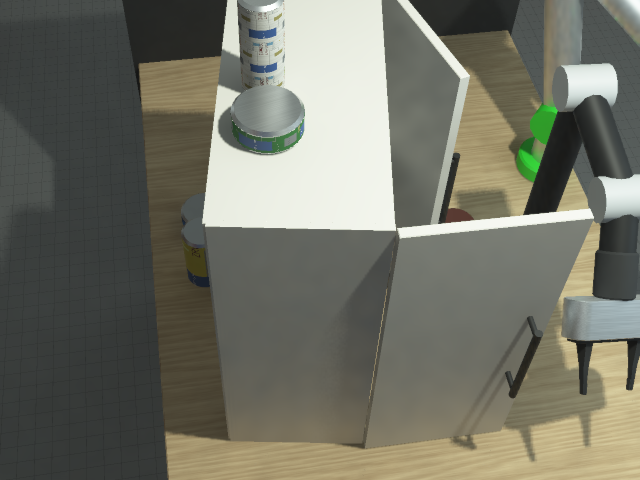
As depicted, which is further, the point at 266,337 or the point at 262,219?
the point at 266,337

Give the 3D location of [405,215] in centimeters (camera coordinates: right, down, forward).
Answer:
(13.7, -3.9, 139.9)

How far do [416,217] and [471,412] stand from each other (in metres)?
0.31

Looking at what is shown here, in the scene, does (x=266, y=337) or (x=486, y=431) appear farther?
(x=486, y=431)

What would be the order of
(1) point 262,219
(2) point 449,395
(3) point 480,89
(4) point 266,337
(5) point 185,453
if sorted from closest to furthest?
(1) point 262,219
(4) point 266,337
(2) point 449,395
(5) point 185,453
(3) point 480,89

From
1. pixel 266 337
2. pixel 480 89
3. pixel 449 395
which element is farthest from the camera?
pixel 480 89

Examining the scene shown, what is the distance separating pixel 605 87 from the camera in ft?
3.83

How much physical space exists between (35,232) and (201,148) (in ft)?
3.77

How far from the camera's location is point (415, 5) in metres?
1.89

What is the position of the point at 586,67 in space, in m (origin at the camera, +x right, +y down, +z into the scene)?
(0.359, -0.232, 1.175)

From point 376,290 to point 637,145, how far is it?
223.9 centimetres

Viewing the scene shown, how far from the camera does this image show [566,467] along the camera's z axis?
134.2 centimetres

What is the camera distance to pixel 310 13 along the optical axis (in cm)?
115.9

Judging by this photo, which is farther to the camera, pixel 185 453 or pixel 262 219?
pixel 185 453

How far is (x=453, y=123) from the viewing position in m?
1.15

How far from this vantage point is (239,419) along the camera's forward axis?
129.3 cm

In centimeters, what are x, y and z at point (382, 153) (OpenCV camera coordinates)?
(7.2, -10.0, 100.6)

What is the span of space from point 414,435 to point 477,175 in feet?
1.93

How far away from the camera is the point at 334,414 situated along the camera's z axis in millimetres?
1278

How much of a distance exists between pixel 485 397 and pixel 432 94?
445 mm

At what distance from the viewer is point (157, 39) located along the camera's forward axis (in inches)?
72.40

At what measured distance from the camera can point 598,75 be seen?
3.828 feet

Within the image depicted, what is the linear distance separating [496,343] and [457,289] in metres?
0.16
